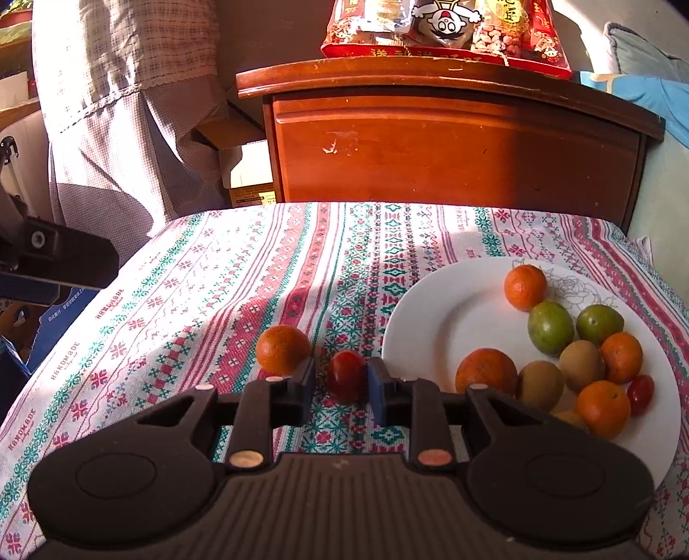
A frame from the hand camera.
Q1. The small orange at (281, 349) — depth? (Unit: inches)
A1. 5.9

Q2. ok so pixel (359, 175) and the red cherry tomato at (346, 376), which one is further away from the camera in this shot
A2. pixel (359, 175)

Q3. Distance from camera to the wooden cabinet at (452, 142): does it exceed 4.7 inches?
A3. yes

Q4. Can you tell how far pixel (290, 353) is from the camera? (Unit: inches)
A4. 5.9

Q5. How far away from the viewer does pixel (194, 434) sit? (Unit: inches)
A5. 2.5

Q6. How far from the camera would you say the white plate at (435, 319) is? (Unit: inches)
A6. 7.5

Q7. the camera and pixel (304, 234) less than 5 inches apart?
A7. no

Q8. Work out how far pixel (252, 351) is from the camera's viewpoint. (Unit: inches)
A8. 7.6

